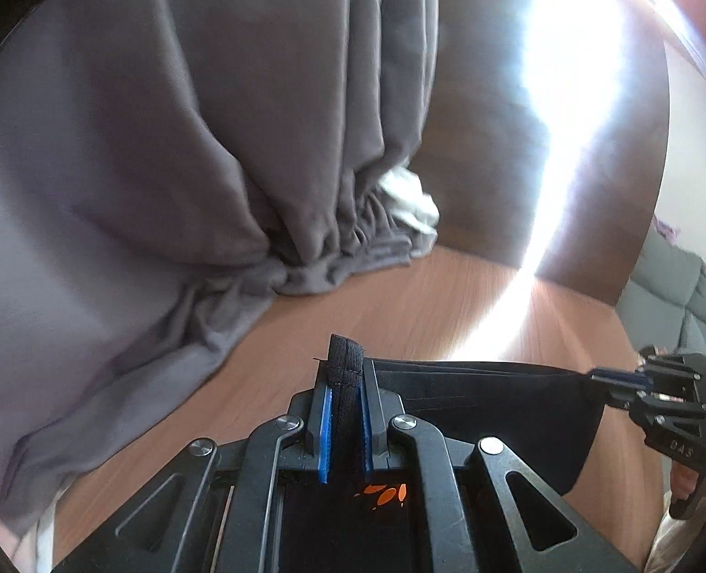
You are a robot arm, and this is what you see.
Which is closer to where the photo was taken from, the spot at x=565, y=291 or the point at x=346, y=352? The point at x=346, y=352
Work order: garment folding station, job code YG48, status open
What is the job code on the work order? The job code is YG48.
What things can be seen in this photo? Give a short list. Black fabric, grey fabric, grippers, a wooden surface
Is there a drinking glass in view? No, there isn't.
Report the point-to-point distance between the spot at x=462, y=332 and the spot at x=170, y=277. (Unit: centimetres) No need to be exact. Approx. 35cm
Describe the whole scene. A dark gripper in the foreground pinches a piece of black fabric with a small orange print, and a second gripper at the right holds its other end. Below is a brown wood-like surface, with a big heap of draped grey fabric on the left. Bright light reflects off a dark brown panel at the back, and something grey and padded is visible at the right.
